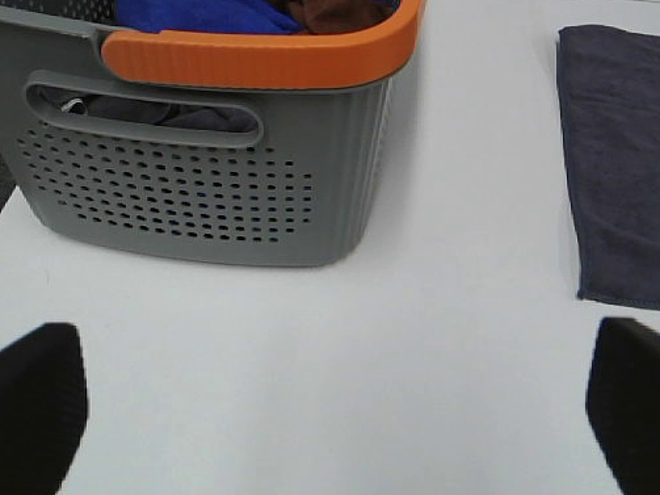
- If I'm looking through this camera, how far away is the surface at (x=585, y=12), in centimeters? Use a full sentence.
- The surface at (x=585, y=12) has a depth from the camera of 65.8 centimeters.
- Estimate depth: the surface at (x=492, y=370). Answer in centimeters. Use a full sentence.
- The distance from the camera to the surface at (x=492, y=370) is 40.6 centimeters.
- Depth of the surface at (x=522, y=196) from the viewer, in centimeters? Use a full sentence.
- From where the picture was taken, the surface at (x=522, y=196) is about 49.6 centimeters away.
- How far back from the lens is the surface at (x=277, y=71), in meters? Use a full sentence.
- In camera coordinates, the surface at (x=277, y=71) has a depth of 0.288 meters.
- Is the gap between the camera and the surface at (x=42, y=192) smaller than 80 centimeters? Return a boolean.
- True
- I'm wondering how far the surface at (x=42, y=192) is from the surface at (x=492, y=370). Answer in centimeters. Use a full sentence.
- Measured point to point, the surface at (x=492, y=370) and the surface at (x=42, y=192) are 29.9 centimeters apart.
